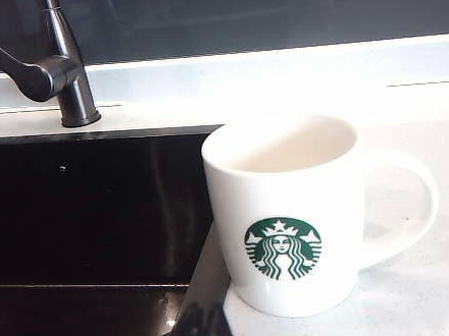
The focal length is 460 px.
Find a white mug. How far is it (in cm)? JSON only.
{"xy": [285, 175], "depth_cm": 21.2}
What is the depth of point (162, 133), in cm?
44.5
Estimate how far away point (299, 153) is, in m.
0.286
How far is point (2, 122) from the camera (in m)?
0.616
